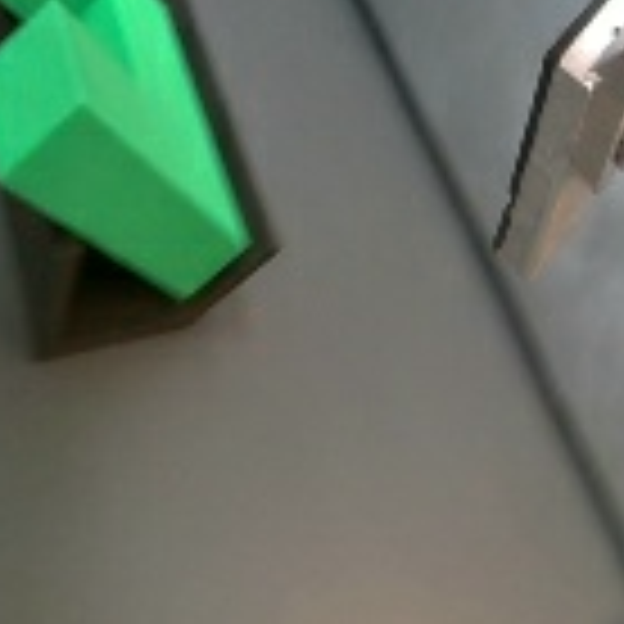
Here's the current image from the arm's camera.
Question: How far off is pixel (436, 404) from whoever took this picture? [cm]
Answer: The camera is 32.4 cm from pixel (436, 404).

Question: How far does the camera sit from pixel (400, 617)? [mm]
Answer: It's 270 mm away.

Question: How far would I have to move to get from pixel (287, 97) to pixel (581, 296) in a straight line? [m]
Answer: Straight line: 0.170 m.

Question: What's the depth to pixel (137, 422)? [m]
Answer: Approximately 0.255 m.

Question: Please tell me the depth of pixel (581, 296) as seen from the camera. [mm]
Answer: Depth: 359 mm.

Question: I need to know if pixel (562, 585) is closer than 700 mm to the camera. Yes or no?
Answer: yes

